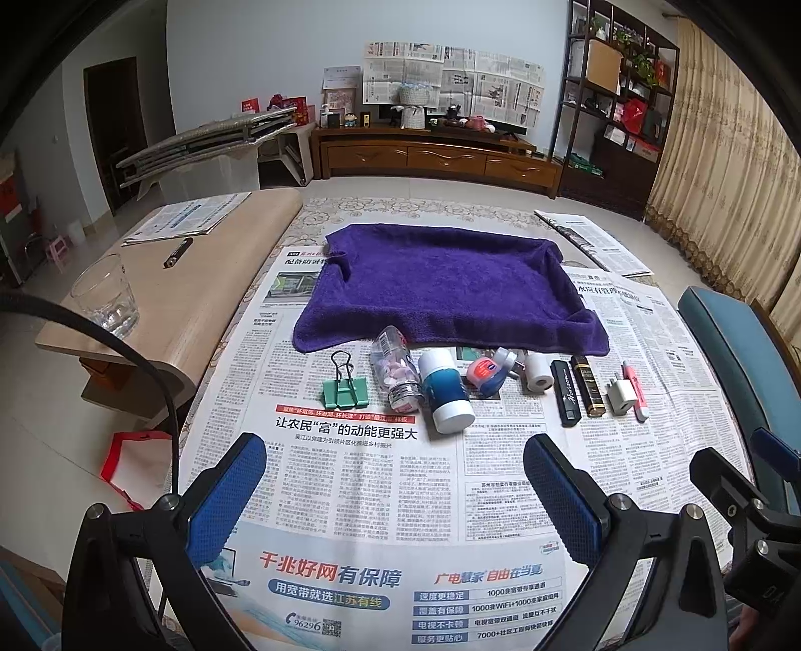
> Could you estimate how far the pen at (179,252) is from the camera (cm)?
38 cm
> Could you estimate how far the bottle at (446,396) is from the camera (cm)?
26 cm
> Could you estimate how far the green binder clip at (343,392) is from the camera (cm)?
28 cm
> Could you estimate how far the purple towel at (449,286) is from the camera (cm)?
40 cm
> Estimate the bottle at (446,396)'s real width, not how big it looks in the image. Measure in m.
0.03 m
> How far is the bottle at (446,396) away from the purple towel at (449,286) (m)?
0.19 m
